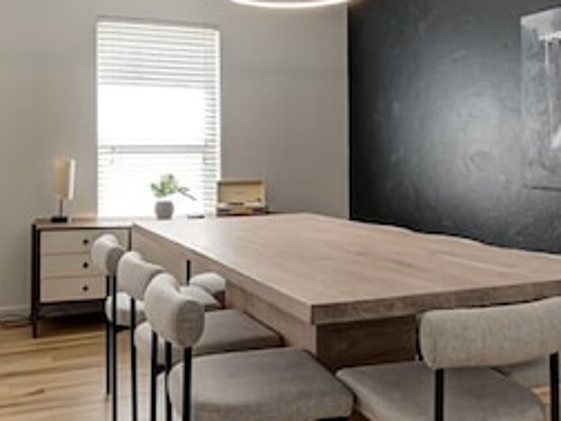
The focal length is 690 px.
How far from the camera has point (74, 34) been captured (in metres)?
4.96

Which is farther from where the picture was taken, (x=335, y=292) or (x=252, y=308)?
(x=252, y=308)

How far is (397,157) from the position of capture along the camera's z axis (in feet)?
17.2

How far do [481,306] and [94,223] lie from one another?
3.37 m

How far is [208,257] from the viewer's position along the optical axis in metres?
2.44

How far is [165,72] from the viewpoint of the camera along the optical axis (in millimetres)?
5261

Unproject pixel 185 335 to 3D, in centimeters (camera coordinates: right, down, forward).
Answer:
(-26, 33, 188)

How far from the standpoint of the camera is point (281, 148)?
566cm

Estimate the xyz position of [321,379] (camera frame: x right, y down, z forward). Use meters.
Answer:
(0.12, 0.51, 2.12)

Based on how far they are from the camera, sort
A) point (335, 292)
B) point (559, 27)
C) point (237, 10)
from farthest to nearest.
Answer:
1. point (237, 10)
2. point (559, 27)
3. point (335, 292)

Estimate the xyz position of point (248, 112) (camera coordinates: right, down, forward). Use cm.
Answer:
(-26, -80, 553)

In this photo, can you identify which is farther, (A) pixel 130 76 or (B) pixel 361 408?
(A) pixel 130 76

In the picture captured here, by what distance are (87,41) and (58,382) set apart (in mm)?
2566

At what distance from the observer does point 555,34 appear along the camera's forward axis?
3676mm

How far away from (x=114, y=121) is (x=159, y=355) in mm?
3094

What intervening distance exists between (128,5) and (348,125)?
2090 mm

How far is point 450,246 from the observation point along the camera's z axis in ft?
9.04

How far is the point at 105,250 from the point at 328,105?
10.7 feet

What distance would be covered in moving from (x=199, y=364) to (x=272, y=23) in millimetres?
3844

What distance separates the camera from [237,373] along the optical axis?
2.18 m

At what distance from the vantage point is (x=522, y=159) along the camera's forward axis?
4010 mm

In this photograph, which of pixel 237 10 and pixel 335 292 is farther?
pixel 237 10

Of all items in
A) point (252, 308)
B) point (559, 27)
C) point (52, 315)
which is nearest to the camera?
point (252, 308)
